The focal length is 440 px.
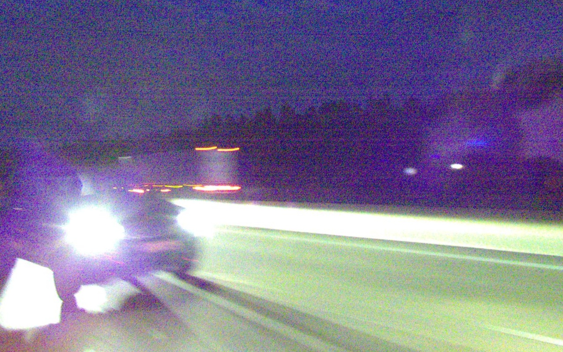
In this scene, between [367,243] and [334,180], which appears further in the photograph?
[334,180]

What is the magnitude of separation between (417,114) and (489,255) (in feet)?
127

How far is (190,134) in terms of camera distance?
68900mm

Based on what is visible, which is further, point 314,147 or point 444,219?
point 314,147

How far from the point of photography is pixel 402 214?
34.1 ft

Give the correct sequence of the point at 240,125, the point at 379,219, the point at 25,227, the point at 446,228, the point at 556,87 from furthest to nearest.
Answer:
the point at 240,125, the point at 556,87, the point at 379,219, the point at 446,228, the point at 25,227

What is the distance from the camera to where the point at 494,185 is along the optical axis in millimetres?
31688

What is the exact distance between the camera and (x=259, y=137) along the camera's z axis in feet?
179

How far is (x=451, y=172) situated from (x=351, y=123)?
17094mm

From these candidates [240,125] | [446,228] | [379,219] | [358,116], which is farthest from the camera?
[240,125]

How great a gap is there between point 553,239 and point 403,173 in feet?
101

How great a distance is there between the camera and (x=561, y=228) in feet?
26.0

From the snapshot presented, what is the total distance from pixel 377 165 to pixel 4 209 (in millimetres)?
35015

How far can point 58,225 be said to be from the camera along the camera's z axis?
29.7ft

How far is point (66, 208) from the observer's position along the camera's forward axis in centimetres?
915

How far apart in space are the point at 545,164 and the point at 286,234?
2834 centimetres

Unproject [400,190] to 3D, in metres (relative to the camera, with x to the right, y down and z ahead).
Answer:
(9.96, 1.19, 35.97)

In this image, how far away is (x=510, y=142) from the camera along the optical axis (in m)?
33.6

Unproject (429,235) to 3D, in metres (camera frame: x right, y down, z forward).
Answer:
(3.38, 1.32, 9.77)

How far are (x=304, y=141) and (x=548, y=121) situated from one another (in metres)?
22.9

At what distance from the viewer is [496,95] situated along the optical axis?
139 feet

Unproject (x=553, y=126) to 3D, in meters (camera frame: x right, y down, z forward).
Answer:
(21.11, -3.68, 32.47)

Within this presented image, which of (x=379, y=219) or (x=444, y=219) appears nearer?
(x=444, y=219)
